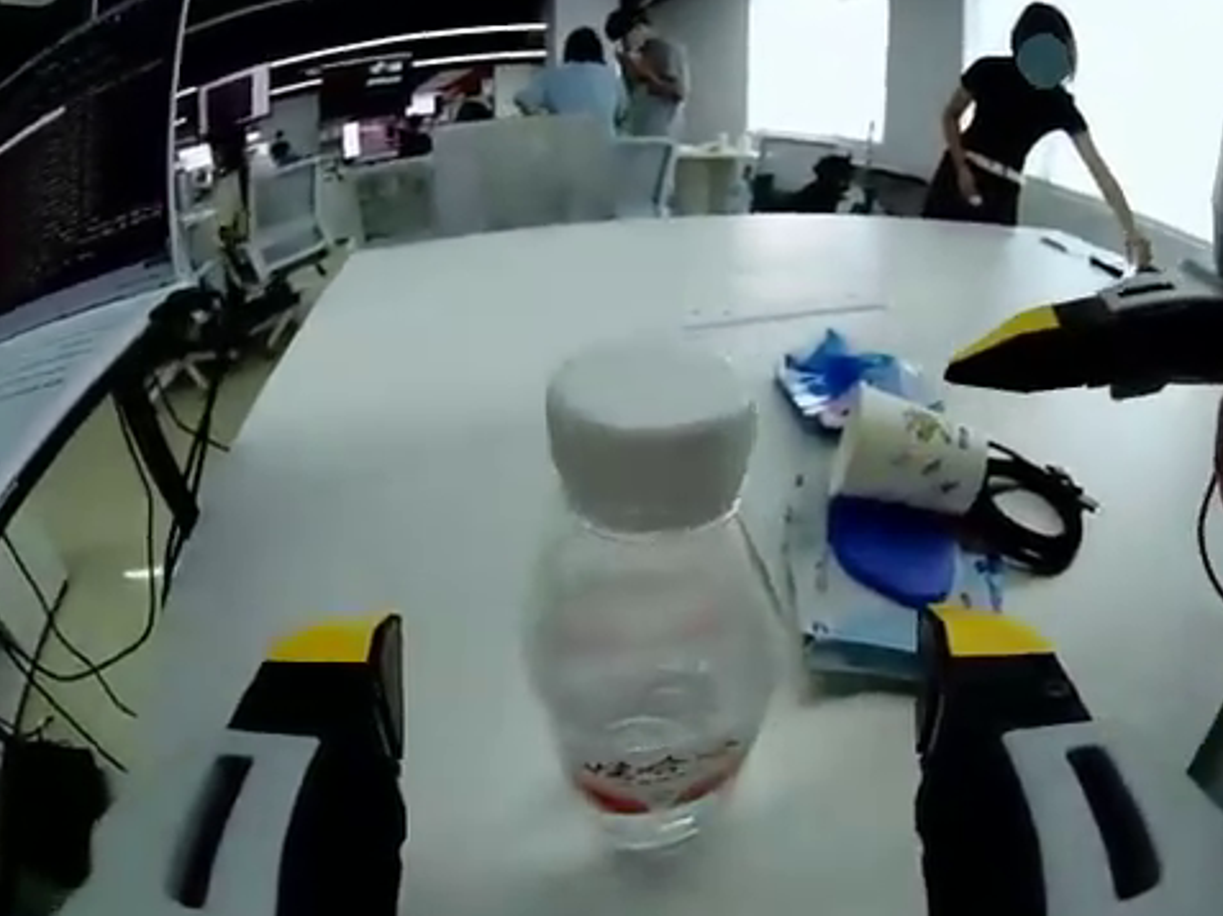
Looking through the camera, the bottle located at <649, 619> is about 8 cm away.
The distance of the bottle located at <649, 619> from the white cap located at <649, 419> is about 4 cm.
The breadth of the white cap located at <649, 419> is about 3 cm.
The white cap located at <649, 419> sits 7 cm from the camera.
